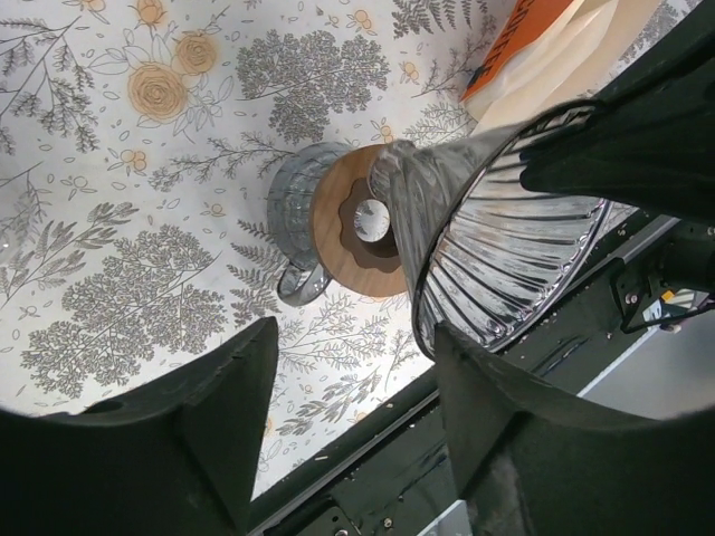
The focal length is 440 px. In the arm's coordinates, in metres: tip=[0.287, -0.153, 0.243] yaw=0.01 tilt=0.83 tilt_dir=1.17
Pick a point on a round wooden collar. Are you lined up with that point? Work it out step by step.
Round wooden collar: at (381, 279)
Where the gripper would land if lowered straight down: (244, 261)
Gap right in the image ≈ 0.073 m
Gap up in the image ≈ -0.004 m
Image right, in the arm's axes = (cos(yaw), sin(yaw)) = (cos(0.01), sin(0.01)) = (1.000, 0.010)
Image up, in the arm's axes = (-sin(yaw), cos(yaw)) = (-0.010, 1.000)
Move = gap right * image right + gap up * image up = 0.073 * (1.000, 0.010) + (-0.004) * (-0.010, 1.000) = (0.073, -0.003) m
New position = tip + move = (0.287, -0.153) + (0.073, -0.003) = (0.360, -0.156) m
Distance to move = sqrt(0.073^2 + (-0.003)^2) = 0.073 m
Lined up (within 0.02 m)? 0.073 >= 0.02, so no
